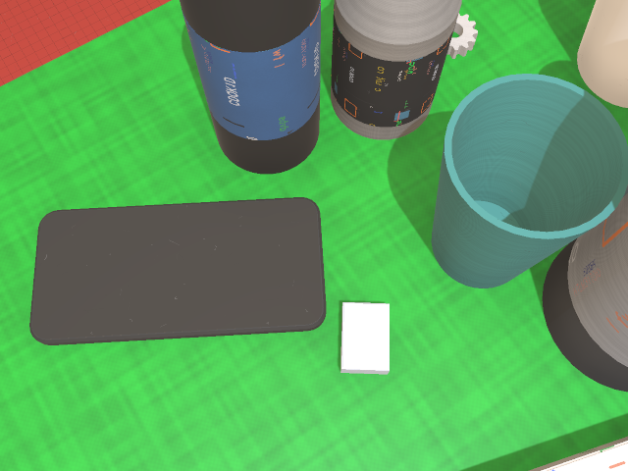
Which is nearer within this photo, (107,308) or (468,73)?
(107,308)

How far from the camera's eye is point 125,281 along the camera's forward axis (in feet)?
1.193

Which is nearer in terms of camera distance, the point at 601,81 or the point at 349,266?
the point at 349,266

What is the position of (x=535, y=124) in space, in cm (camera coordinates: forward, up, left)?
(31.7, 5.1, -10.1)

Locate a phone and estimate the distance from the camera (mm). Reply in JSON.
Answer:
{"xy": [178, 271], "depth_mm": 365}

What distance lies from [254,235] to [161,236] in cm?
5.0

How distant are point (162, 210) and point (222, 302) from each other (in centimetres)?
6.2

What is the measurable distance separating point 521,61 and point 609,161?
5.92 inches

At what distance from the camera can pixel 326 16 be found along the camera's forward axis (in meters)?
0.432

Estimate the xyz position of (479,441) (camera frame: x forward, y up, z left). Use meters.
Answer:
(0.343, -0.101, -0.081)

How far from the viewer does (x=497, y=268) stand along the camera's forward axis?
0.322 meters

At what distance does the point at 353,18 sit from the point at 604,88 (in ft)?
0.562

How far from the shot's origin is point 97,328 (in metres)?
0.355

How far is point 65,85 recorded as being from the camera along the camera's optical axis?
1.362 ft

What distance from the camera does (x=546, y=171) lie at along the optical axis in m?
0.337

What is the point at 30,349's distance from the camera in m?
0.359

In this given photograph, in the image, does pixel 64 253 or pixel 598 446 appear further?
pixel 64 253

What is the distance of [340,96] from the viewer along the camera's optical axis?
1.257 ft
